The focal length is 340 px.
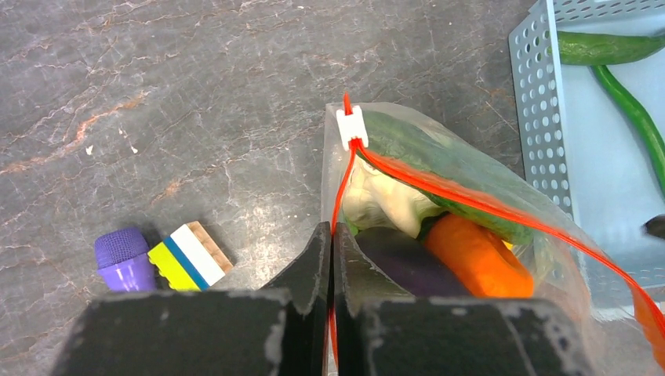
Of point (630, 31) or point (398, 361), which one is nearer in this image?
point (398, 361)

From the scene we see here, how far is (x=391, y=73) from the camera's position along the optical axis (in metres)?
0.36

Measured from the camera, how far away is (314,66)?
35.9 centimetres

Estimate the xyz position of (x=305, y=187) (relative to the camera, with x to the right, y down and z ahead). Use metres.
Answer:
(-0.035, -0.002, 0.361)

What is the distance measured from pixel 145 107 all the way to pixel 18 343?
11.18 inches

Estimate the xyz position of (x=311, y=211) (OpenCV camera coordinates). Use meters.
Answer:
(-0.028, 0.024, 0.362)

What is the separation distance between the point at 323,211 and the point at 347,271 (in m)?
0.26

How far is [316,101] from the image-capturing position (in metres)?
0.36

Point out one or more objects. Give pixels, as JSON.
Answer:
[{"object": "small white slider", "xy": [348, 128]}, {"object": "thin orange-red zipper strip", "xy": [339, 188]}]

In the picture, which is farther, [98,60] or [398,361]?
[98,60]

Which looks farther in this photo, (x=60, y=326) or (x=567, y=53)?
(x=60, y=326)

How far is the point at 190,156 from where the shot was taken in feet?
1.18

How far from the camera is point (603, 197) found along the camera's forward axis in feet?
1.20

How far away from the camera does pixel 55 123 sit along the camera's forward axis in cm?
35.4

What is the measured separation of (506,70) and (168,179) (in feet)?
1.25

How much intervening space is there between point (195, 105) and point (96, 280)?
215 mm

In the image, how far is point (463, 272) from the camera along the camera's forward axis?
0.23 meters

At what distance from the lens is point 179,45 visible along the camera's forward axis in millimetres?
356
